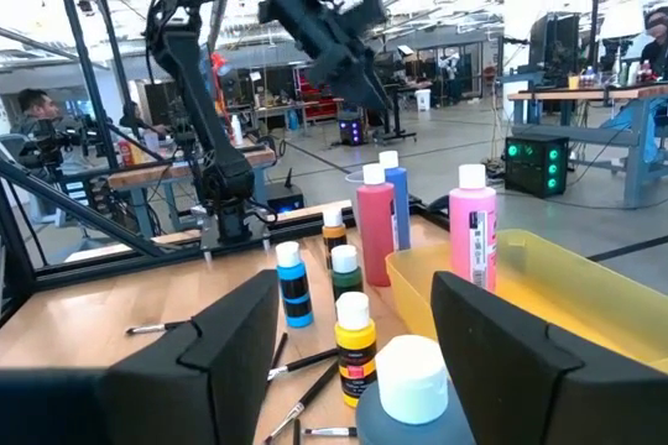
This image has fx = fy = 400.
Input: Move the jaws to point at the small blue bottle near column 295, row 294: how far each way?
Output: left by 4.3 cm, down by 19.0 cm
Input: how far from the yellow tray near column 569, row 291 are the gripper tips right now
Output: approx. 42.3 cm
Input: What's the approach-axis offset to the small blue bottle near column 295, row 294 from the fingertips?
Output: approx. 31.0 cm
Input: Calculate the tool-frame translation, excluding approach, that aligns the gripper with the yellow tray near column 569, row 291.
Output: right by 26.0 cm, down by 17.1 cm
